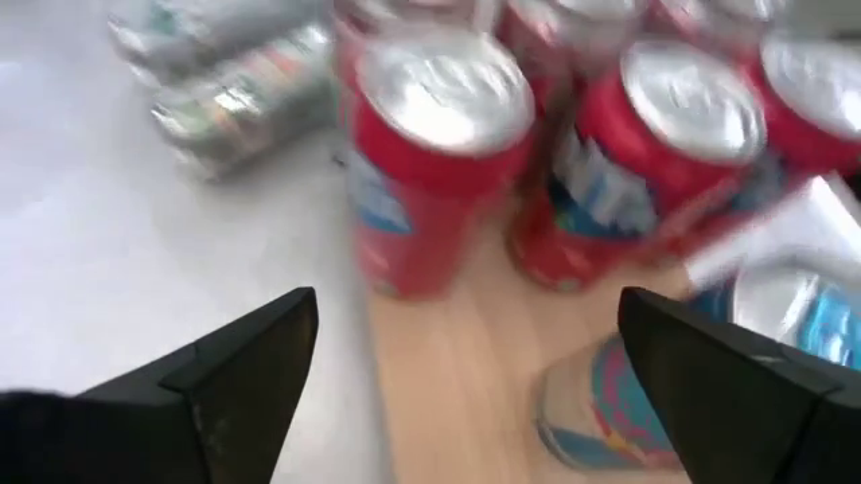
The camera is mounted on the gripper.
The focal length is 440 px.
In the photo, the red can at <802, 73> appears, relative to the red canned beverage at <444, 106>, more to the right.
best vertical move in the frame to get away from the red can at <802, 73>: down
